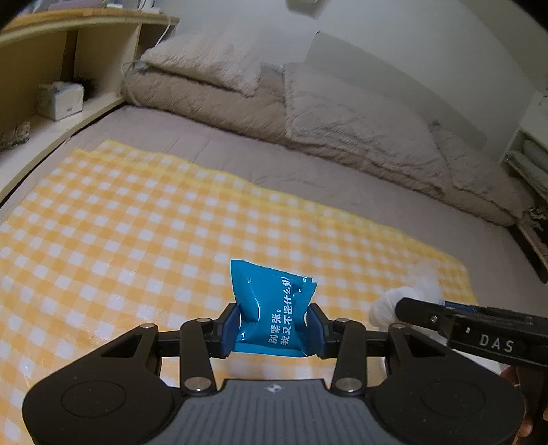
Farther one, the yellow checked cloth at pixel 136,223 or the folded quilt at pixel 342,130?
The folded quilt.
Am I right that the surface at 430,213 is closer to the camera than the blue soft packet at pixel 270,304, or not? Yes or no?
No.
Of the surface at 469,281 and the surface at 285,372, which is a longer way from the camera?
The surface at 469,281.
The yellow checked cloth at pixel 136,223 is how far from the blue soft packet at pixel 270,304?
Approx. 28.3 cm.
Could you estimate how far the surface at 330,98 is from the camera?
Approx. 71.7 cm.
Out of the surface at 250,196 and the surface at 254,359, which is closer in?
The surface at 254,359.
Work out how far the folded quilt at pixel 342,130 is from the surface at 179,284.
Approx. 66.2 cm.
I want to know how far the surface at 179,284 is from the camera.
Approx. 30.3 cm.
